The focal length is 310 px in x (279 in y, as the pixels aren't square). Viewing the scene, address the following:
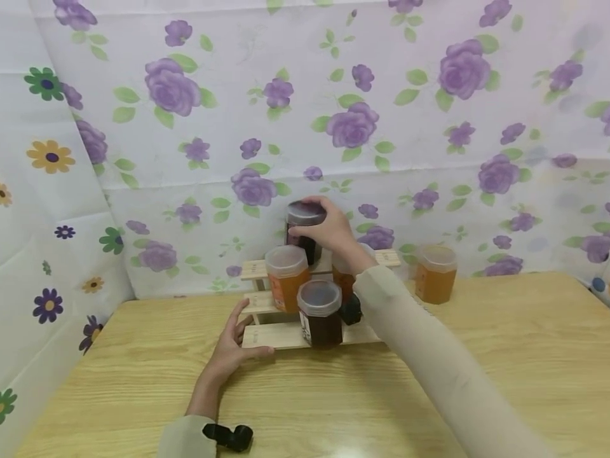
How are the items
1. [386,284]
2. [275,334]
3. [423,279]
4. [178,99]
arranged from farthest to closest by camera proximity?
[423,279] > [275,334] > [178,99] > [386,284]

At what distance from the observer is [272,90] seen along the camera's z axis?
1.632ft

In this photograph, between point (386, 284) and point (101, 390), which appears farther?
point (101, 390)

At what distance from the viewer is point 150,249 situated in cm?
64.6

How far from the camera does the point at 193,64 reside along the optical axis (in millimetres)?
471

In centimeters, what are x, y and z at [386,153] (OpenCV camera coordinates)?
(14.6, -15.0, 55.9)

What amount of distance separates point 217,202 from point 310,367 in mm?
370

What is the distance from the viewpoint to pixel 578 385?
0.469 metres

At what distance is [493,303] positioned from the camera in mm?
633

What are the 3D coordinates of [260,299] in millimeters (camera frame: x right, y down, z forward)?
(-84, 146, 583)

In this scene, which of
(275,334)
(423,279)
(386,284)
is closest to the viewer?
(386,284)

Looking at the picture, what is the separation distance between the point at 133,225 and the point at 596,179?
34.56 inches

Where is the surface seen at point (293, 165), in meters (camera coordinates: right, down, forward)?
(-0.020, -0.126, 0.564)

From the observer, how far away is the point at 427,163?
0.567 metres

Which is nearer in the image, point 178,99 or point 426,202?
point 178,99

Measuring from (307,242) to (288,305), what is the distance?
142 mm

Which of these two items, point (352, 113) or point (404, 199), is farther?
point (404, 199)

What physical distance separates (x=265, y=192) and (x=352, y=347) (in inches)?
13.81

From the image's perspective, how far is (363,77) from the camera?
1.635 ft

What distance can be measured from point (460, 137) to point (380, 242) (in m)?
0.264

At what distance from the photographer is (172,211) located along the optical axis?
0.600 m

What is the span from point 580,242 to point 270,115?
68.0 cm

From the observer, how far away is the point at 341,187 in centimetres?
59.2
